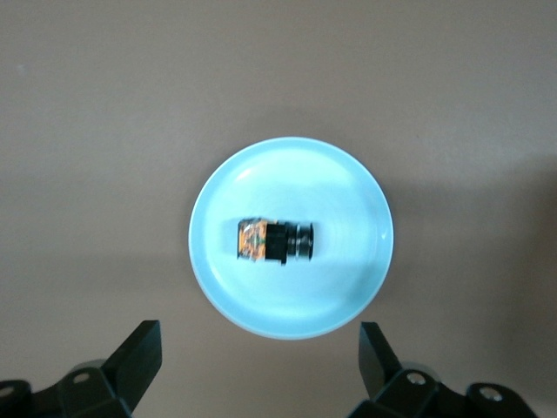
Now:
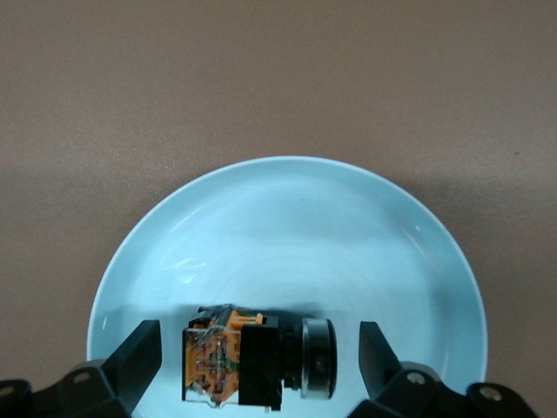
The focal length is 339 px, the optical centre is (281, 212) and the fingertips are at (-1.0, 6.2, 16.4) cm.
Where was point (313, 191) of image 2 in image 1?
[304, 156]
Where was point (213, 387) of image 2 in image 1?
[252, 252]
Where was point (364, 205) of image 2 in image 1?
[331, 164]
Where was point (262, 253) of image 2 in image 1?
[277, 189]
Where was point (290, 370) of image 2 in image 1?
[290, 244]
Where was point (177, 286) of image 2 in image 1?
[232, 207]
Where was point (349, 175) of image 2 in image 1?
[323, 148]
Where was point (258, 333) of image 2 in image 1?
[274, 227]
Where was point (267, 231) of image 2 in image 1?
[280, 177]
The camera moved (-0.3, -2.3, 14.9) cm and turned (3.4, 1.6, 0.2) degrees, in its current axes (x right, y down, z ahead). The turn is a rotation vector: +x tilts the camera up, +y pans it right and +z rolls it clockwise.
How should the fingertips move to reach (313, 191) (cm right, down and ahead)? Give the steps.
Match in image 1: (304, 156)
Lens distortion: small
With the camera's turn undone = (304, 156) rotated by (-3.4, -1.6, -0.2) degrees = (294, 176)
Parallax in x = 294 - 313 = -19 px
Pixels from centre = 294 - 281 = 13 px
Depth = (focal length * move right - pixels from centre * move ahead) / parallax = (339 * (-0.3) - 13 * 14.9) / (-19) = (-101.7 - 193.7) / (-19) = -295.4 / (-19) = 15.5 cm
Right of the camera = (x - centre x) * depth / focal length = (313 - 281) * 15.5 / 339 = 1.5 cm
Down from the camera = (y - centre y) * depth / focal length = (191 - 212) * 15.5 / 339 = -1.0 cm
From the fingertips = (right, down, depth) - fingertips = (1.5, -1.0, 15.5) - (-1.0, 6.2, 16.4) = (2.5, -7.2, -0.9) cm
Is that point where the fingertips would close? no
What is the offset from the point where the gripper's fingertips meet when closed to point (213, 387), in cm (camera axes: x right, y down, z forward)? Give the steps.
Match in image 1: (252, 252)
Lens distortion: small
With the camera's turn undone = (252, 252) rotated by (-3.4, -1.6, -0.2) degrees = (242, 273)
Parallax in y = 273 - 387 = -114 px
Pixels from centre = 273 - 212 = 61 px
Depth = (focal length * move down - pixels from centre * move ahead) / parallax = (339 * (-2.3) - 61 * 14.9) / (-114) = (-779.7 - 908.9) / (-114) = -1688.6 / (-114) = 14.8 cm
Right of the camera = (x - centre x) * depth / focal length = (213 - 281) * 14.8 / 339 = -3.0 cm
Down from the camera = (y - centre y) * depth / focal length = (387 - 212) * 14.8 / 339 = 7.6 cm
From the fingertips = (right, down, depth) - fingertips = (-3.0, 7.6, 14.8) - (-1.0, 6.2, 16.4) = (-2.0, 1.4, -1.6) cm
Is that point where the fingertips would close? maybe
